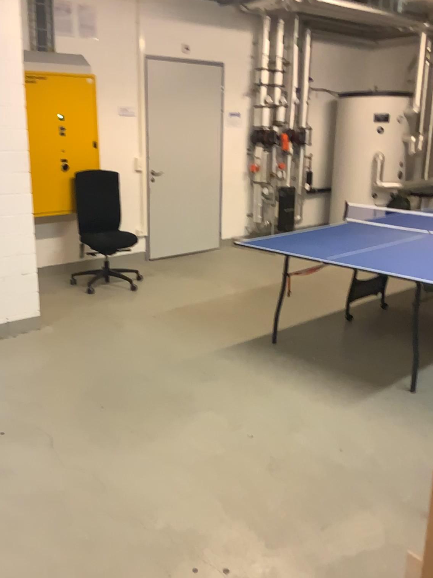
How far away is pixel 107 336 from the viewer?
4526 mm

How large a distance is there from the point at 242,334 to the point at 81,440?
6.16ft

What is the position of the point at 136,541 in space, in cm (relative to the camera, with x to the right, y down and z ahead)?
(-31, 97, 234)

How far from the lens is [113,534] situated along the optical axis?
236 centimetres

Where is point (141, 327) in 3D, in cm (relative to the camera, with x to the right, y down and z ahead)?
(-58, 30, 473)

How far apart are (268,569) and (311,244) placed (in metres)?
2.39

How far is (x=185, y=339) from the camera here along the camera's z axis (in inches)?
178

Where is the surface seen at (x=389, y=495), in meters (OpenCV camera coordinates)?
(0.75, 0.89, 2.65)

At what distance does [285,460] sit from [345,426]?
507 millimetres

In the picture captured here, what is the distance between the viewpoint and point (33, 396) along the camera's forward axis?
3517mm

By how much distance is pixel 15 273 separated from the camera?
4.48 meters

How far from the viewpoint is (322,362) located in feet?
13.6

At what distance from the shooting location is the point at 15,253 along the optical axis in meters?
4.44

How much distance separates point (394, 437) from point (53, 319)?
2.84 meters

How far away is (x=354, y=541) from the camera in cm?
235

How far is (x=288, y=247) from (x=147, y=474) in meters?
1.90

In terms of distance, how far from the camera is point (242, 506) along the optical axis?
2.56 meters
